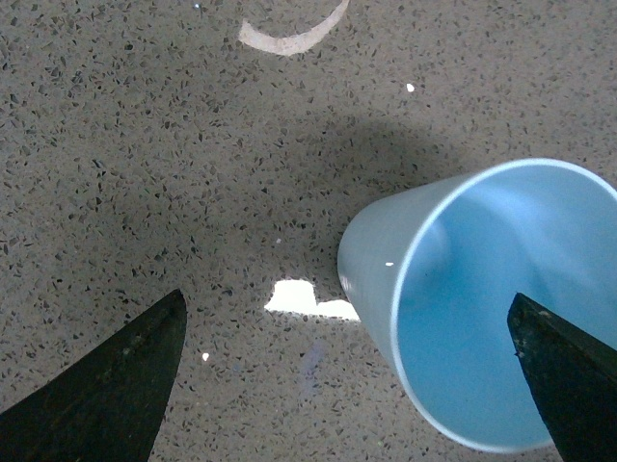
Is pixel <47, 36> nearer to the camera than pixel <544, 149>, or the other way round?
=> pixel <47, 36>
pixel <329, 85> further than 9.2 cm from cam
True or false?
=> true
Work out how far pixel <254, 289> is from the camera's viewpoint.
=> 16.5 cm
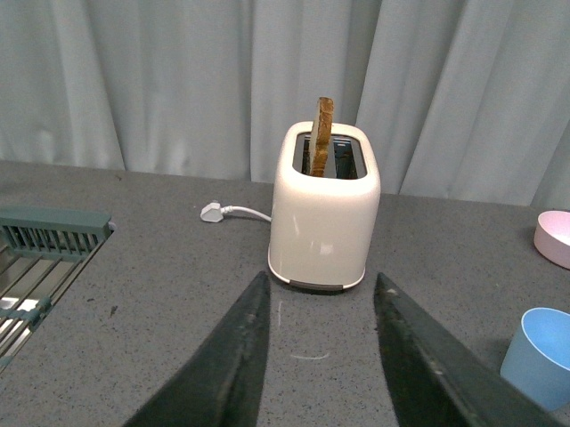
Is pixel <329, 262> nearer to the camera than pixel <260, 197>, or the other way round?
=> pixel <329, 262>
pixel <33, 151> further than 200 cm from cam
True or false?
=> false
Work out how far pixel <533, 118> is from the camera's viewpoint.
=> 61.2 cm
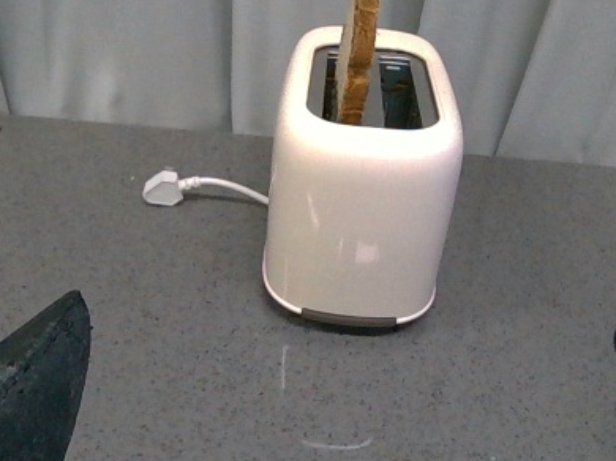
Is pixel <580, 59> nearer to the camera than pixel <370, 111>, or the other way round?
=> pixel <370, 111>
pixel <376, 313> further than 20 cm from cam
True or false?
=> true
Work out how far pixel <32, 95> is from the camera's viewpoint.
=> 74.4 cm
